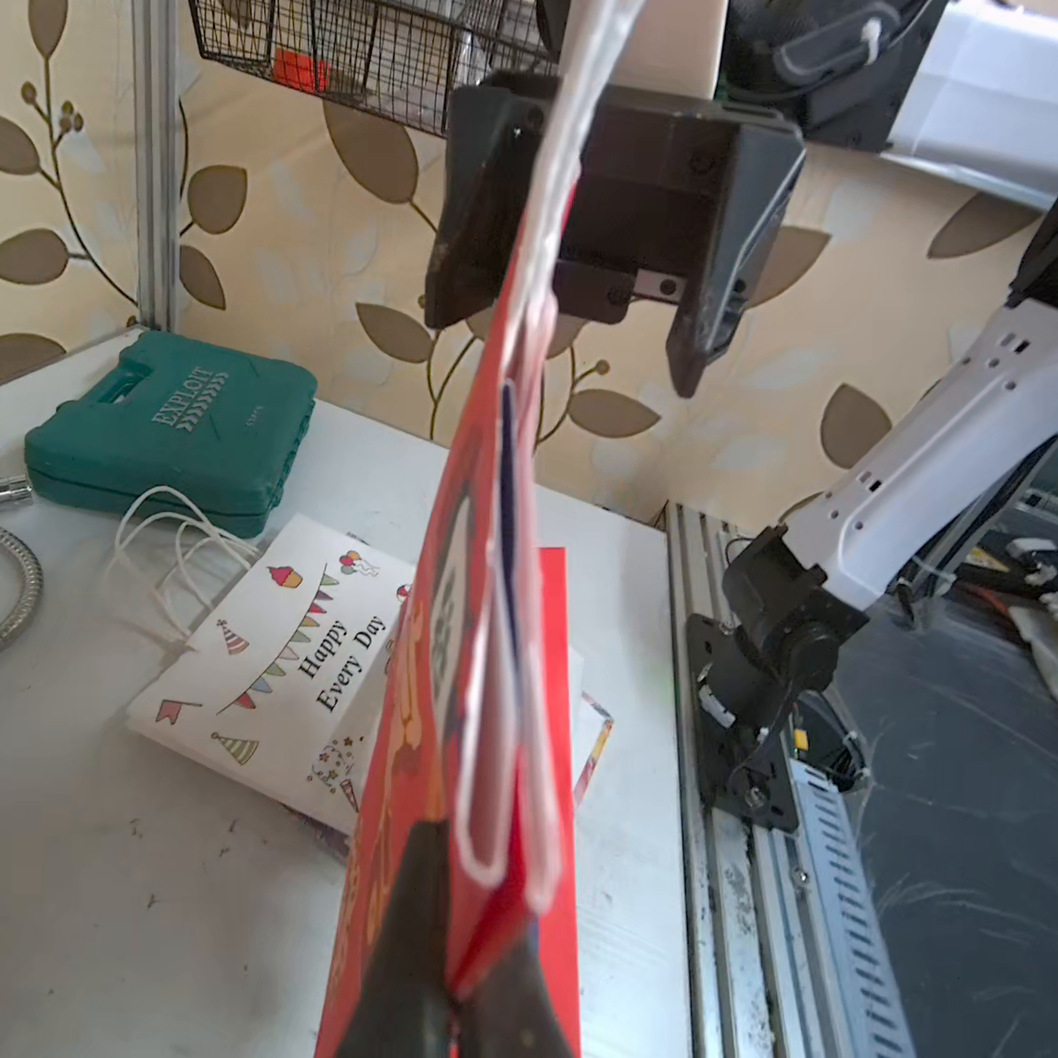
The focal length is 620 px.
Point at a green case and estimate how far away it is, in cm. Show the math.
Position in the image: (194, 422)
Edge pixels: (61, 404), (291, 462)
Size in pixels = √((291 − 61)² + (462 − 404)²) = 237 px
Actual size ≈ 19.3 cm
Depth = focal length × actual size / size in pixels = 620 × 19.3 / 237 = 50.5 cm
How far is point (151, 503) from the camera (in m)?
0.506
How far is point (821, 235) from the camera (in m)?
0.625
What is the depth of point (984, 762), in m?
0.549
